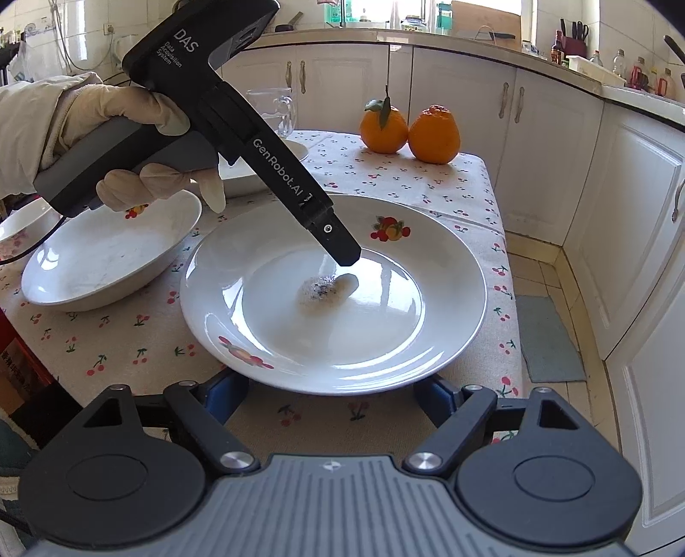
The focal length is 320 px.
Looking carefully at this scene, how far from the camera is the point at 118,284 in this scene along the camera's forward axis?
17.1 centimetres

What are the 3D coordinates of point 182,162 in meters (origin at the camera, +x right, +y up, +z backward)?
(-0.083, 0.073, -0.152)

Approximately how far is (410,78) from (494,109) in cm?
32.6

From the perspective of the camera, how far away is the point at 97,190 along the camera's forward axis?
0.452 ft

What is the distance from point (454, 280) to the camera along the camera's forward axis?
0.17m

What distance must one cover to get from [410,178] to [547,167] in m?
0.97

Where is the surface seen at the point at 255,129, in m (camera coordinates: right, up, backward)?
(-0.036, 0.079, -0.135)

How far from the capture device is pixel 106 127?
0.414 feet

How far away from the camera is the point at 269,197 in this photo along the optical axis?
32.9 cm

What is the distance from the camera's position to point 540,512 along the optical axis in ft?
0.12

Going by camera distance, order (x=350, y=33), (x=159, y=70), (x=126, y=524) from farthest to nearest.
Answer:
(x=350, y=33) > (x=159, y=70) > (x=126, y=524)

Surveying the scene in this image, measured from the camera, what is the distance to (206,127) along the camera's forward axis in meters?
0.13

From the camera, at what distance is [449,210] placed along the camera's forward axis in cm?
32.3

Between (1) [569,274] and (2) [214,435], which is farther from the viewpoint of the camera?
(1) [569,274]

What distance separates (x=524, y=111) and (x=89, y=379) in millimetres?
1312

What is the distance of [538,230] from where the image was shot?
112.6 centimetres

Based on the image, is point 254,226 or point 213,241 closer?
point 213,241

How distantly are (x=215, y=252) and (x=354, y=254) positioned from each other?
0.08 meters

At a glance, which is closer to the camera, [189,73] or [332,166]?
[189,73]

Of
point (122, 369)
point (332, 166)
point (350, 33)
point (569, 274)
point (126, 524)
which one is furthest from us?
point (569, 274)

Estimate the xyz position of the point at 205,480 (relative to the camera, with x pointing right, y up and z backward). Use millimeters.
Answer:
(-24, -34, -49)

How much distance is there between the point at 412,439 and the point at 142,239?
27.7 cm

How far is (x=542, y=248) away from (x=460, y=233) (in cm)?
118.7
